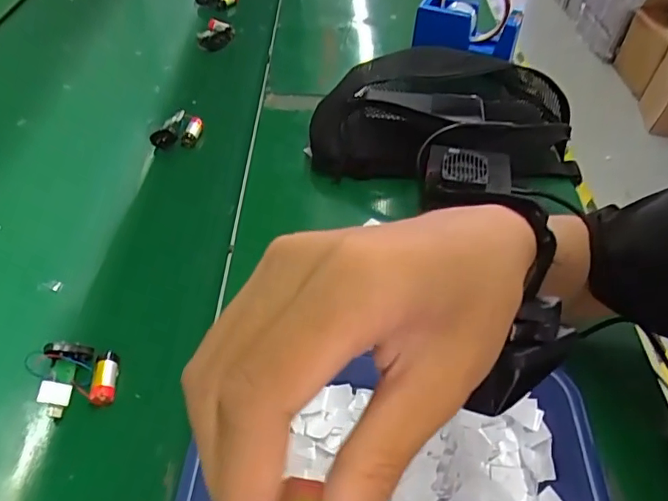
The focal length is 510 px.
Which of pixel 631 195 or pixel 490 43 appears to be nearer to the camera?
pixel 490 43

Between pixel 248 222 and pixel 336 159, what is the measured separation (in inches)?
4.52

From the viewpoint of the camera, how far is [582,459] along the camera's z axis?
1.029 feet

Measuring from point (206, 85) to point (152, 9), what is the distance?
0.849 feet

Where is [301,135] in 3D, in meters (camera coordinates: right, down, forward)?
(-0.037, -0.132, 0.585)

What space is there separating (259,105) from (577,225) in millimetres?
406

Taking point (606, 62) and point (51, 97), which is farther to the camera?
point (606, 62)

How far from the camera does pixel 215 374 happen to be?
0.434 feet

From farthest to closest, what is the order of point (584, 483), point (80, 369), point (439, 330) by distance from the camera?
point (80, 369) → point (584, 483) → point (439, 330)

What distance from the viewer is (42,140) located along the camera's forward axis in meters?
0.567

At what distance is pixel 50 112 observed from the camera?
1.959 feet

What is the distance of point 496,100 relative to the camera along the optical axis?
0.651 meters

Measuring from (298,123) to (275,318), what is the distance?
50.4 cm

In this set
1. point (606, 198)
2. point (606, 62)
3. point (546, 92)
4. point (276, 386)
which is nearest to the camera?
point (276, 386)

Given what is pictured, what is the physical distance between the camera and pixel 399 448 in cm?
13.9

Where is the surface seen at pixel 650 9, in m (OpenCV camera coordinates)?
(1.435, -1.093, 2.314)

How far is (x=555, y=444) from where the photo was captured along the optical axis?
0.332 m

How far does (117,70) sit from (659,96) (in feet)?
6.743

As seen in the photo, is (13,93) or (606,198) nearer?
(13,93)

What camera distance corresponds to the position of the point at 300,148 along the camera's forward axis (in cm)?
56.8

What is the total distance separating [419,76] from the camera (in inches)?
20.98

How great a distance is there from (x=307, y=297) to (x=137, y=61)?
0.652m

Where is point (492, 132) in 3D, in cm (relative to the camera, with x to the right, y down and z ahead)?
(15.2, -11.3, 48.9)
